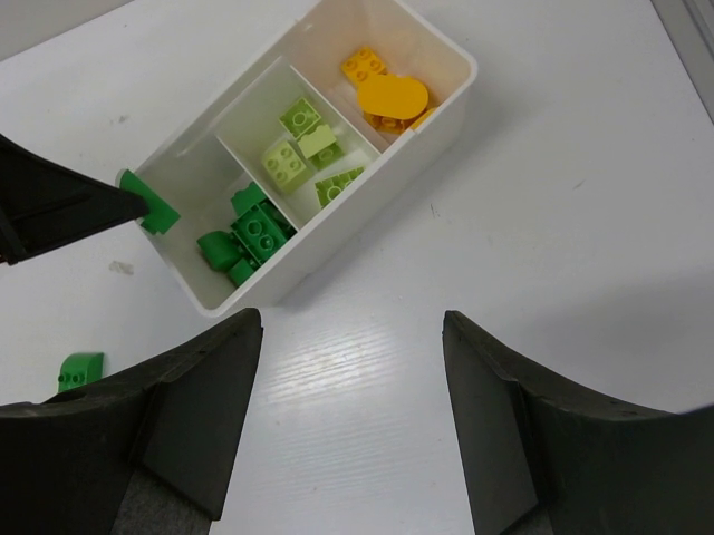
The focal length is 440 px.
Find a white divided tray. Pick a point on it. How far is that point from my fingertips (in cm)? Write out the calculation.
Where the fingertips would meet: at (349, 320), depth ~ 14.9 cm
White divided tray: at (212, 161), depth ~ 38.8 cm
Ahead = object depth - fingertip depth = 38.8 - 14.9 = 23.9 cm
Right of the fingertips ~ -13.2 cm
Down from the fingertips ~ -11.1 cm
Distance = sqrt(ahead**2 + right**2 + down**2) = sqrt(23.9**2 + (-13.2)**2 + (-11.1)**2) = 29.5 cm
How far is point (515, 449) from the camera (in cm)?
7.5
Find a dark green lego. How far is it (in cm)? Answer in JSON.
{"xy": [83, 368], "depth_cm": 41.2}
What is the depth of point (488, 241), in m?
0.371
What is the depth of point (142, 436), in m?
0.073
